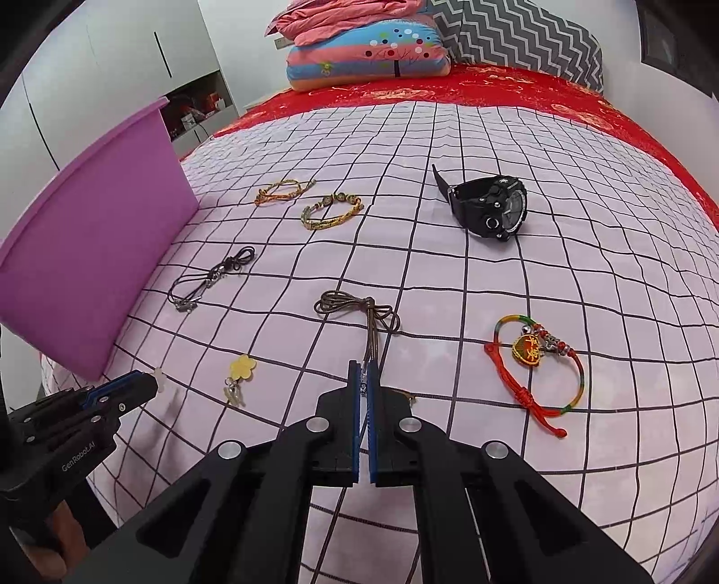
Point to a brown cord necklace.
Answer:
[369,303]

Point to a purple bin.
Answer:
[90,251]

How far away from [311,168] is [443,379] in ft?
1.075

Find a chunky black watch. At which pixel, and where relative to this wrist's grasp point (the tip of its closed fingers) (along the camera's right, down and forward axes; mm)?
[492, 207], offset (100, -113, 57)

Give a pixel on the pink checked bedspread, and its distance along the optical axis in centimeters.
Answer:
[449, 269], 20.2 centimeters

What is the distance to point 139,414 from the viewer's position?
0.555ft

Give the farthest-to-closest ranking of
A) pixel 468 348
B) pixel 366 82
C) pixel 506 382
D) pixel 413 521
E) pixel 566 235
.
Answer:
pixel 366 82
pixel 566 235
pixel 468 348
pixel 506 382
pixel 413 521

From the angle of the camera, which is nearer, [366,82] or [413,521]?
[413,521]

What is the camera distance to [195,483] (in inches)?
1.97

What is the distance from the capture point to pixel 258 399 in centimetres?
16.5

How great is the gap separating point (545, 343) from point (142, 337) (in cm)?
35.0

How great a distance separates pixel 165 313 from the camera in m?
0.231

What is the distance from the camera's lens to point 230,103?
1703 millimetres

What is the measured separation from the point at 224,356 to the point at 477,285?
0.197m

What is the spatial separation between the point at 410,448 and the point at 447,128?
1.585ft

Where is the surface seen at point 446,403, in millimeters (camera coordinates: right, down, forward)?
(49, 55, 145)

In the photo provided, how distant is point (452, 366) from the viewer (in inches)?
6.17

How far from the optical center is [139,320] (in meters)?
0.233

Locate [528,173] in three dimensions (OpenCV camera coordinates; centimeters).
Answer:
(21.1, -16.8, 27.2)

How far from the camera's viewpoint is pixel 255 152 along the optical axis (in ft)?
1.478

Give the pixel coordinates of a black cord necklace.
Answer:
[210, 279]
